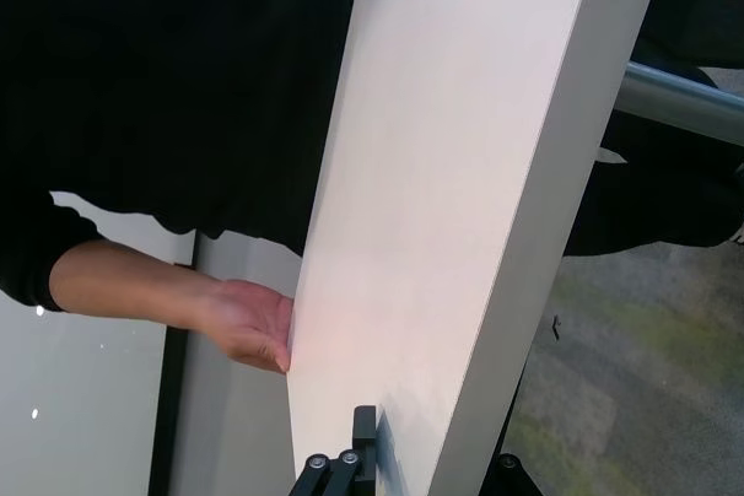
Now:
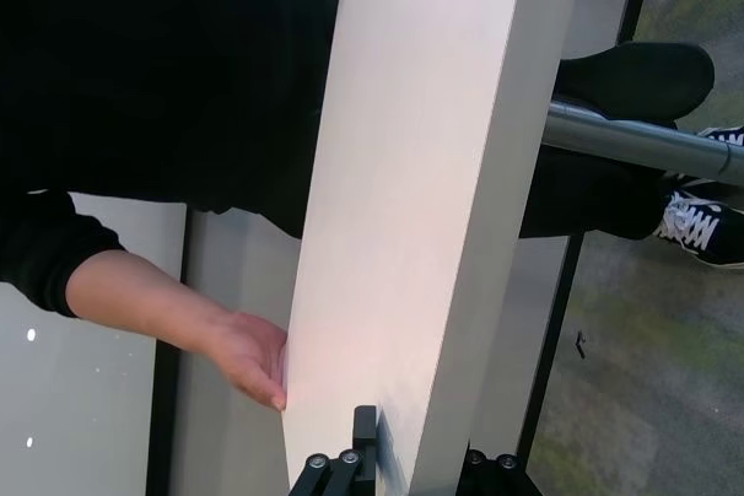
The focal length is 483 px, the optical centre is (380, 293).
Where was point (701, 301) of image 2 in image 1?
[658, 286]
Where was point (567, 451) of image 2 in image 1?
[540, 424]
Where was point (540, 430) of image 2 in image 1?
[517, 406]
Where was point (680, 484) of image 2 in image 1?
[632, 448]
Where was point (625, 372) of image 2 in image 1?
[592, 351]
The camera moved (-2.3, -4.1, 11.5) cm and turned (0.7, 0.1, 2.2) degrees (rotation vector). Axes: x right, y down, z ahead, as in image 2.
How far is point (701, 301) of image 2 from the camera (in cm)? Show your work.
Same point in image 1: (658, 286)
Lens distortion: small
Without the rotation = (658, 286) rotated by (-0.7, -0.1, -2.2) degrees = (656, 281)
Parallax in x = 656 - 701 = -45 px
Pixels from centre = 656 - 380 = 276 px
Depth = (focal length * move right - pixels from centre * move ahead) / parallax = (483 * (-2.3) - 276 * 11.5) / (-45) = (-1110.9 - 3174) / (-45) = -4284.9 / (-45) = 95.2 cm
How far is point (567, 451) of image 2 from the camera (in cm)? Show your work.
Same point in image 1: (540, 424)
Lens distortion: small
Without the rotation = (540, 424) rotated by (-0.7, -0.1, -2.2) degrees = (545, 424)
Parallax in y = 424 - 451 = -27 px
Pixels from centre = 424 - 293 = 131 px
Depth = (focal length * move down - pixels from centre * move ahead) / parallax = (483 * (-4.1) - 131 * 11.5) / (-27) = (-1980.3 - 1506.5) / (-27) = -3486.8 / (-27) = 129.1 cm
